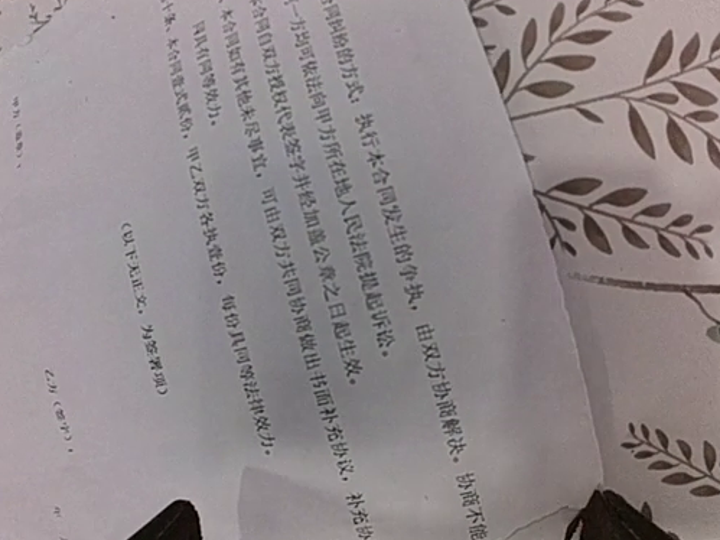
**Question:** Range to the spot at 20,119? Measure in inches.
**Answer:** About 5.6 inches.

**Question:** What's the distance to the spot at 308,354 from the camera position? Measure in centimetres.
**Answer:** 11.1 centimetres, roughly.

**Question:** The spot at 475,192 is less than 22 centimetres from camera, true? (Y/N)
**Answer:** Y.

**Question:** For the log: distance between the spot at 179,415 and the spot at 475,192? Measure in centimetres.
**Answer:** Around 9.3 centimetres, point to point.

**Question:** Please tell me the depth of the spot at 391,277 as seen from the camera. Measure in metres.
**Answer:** 0.106 metres.

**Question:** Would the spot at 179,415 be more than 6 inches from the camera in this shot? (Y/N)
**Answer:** N.

